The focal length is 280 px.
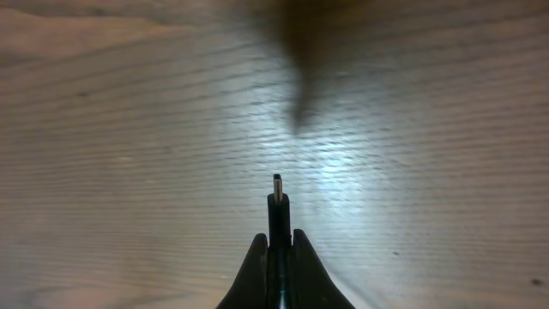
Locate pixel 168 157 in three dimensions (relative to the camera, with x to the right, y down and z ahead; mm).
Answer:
(-51, 2, 136)

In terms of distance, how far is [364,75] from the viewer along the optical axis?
3.88 inches

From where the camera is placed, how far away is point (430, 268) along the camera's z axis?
15.2cm

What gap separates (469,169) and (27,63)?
0.628 ft

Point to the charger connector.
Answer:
[277,202]

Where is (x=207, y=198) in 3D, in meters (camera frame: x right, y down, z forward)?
(-0.035, 0.024, 0.149)

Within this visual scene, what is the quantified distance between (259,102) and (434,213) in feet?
0.316

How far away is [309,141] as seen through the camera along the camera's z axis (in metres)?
0.118

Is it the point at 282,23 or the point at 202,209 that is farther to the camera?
the point at 202,209

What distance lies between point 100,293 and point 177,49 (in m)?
0.242

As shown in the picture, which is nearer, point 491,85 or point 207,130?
point 491,85

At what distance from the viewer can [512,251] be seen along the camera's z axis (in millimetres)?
135

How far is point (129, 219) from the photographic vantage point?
0.171m

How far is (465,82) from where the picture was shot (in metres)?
0.095

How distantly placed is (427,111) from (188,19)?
0.092 metres

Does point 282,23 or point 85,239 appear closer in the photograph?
point 282,23

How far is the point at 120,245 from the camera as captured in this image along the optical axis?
0.622 feet

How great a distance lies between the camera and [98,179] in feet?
0.505
